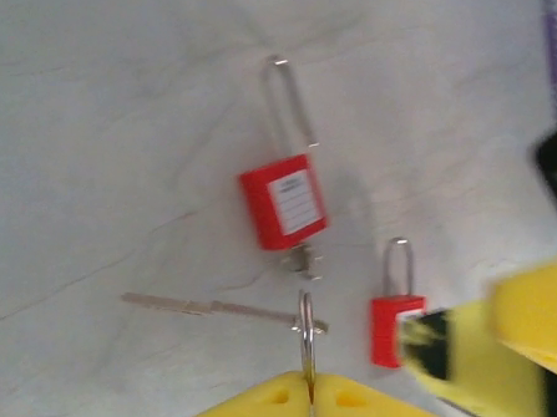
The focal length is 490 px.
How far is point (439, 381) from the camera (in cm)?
17.0
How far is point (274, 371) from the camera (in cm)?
28.4
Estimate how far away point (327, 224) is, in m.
0.286
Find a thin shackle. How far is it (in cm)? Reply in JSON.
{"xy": [398, 240], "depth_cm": 36.2}
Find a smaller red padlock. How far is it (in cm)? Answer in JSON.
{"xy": [389, 309], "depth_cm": 33.0}
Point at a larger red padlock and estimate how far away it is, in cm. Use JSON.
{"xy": [282, 189], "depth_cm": 26.5}
